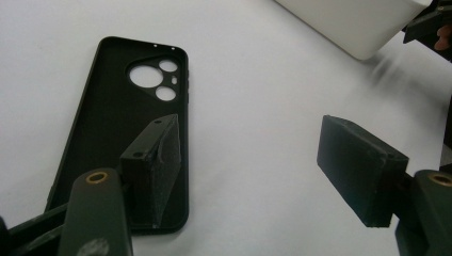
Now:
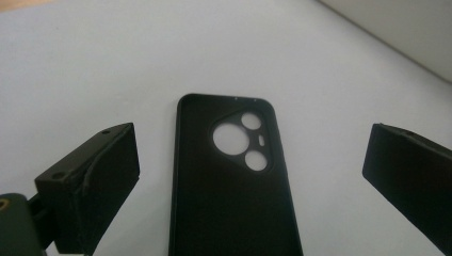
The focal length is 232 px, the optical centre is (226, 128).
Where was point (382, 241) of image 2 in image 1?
[267, 160]
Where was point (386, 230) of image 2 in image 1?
[273, 153]
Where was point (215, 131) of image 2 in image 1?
[133, 70]
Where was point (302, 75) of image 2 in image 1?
[225, 38]
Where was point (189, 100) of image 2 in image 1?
[109, 43]
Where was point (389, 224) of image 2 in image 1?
[277, 149]
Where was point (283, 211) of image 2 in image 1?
[180, 129]
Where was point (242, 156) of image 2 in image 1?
[153, 89]
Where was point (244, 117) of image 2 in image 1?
[162, 63]
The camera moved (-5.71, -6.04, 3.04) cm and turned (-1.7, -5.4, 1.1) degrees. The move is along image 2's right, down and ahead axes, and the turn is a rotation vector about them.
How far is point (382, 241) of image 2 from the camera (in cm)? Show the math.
In image 1: (267, 160)
Lens distortion: small
Corrected for the turn = (267, 160) rotated by (1.7, 5.4, -1.1) degrees = (290, 153)
Shift in x = 290 - 382 = -92 px
Pixels from centre = 290 - 226 = 64 px
Depth = (focal length * move right - pixels from centre * move ahead) / shift = (232 * (-5.71) - 64 * 3.04) / (-92) = (-1324.72 - 194.56) / (-92) = -1519.28 / (-92) = 16.5 cm
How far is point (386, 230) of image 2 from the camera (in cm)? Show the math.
In image 1: (273, 153)
Lens distortion: small
Corrected for the turn = (273, 153) rotated by (1.7, 5.4, -1.1) degrees = (297, 145)
Shift in x = 297 - 386 = -89 px
Pixels from centre = 297 - 226 = 71 px
Depth = (focal length * move right - pixels from centre * move ahead) / shift = (232 * (-5.71) - 71 * 3.04) / (-89) = (-1324.72 - 215.84) / (-89) = -1540.56 / (-89) = 17.3 cm
